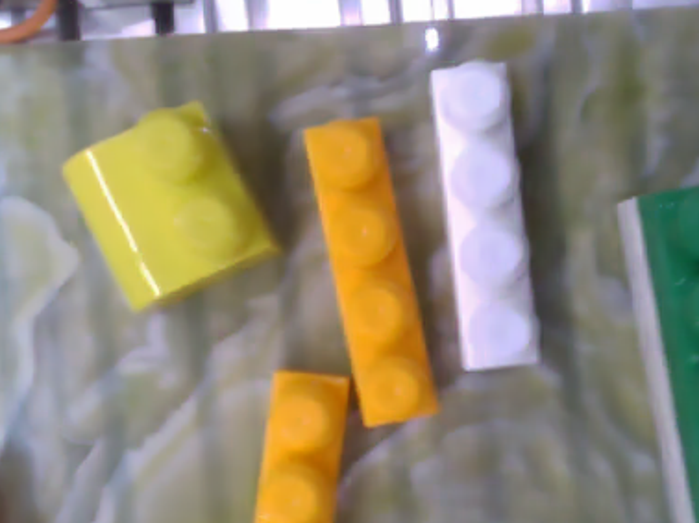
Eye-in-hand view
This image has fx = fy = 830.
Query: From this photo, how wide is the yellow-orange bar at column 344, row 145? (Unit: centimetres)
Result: Around 3 cm.
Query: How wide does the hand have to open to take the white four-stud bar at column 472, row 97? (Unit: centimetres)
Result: Around 3 cm.
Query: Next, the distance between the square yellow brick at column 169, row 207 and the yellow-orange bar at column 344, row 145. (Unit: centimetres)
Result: Around 7 cm.
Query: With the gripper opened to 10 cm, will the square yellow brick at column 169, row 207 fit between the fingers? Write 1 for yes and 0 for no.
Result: 1
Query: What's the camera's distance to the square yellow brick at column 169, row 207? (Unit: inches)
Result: Around 13 in.
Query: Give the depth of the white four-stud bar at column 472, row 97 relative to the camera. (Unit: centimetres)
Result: Around 33 cm.
